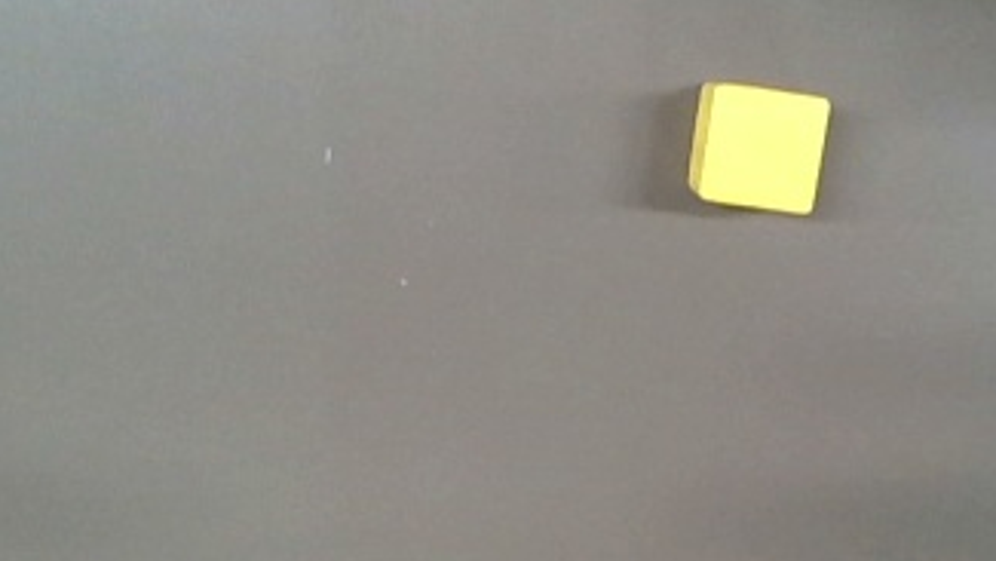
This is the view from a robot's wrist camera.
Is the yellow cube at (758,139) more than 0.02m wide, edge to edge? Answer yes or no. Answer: yes
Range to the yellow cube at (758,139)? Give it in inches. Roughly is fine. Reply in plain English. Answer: The camera is separated from the yellow cube at (758,139) by 20in.
